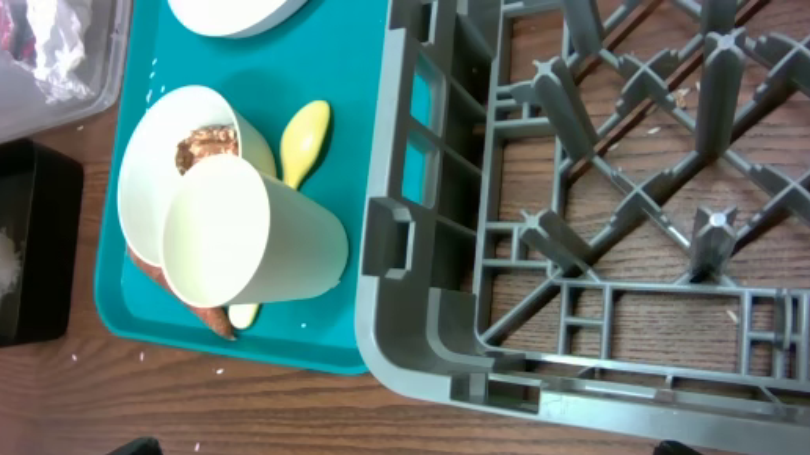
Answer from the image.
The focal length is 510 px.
1. To put the cup at the image centre by sliding the object itself, should it move left or right?
Right.
2. If this photo were flipped top-to-bottom, on which side would the cup appear, left or right?
Left.
